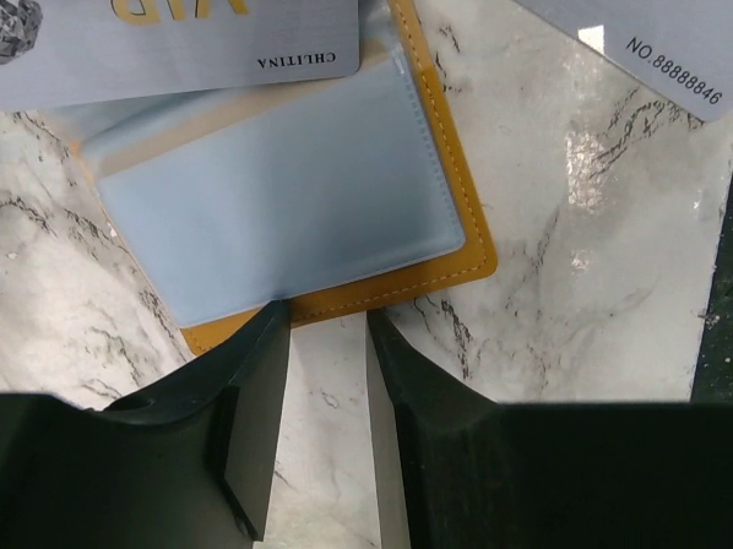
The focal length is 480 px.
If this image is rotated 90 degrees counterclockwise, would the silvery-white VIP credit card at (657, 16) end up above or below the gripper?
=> Above
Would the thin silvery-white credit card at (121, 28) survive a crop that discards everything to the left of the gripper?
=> No
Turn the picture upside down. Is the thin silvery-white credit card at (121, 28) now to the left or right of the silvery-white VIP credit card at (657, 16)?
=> Right
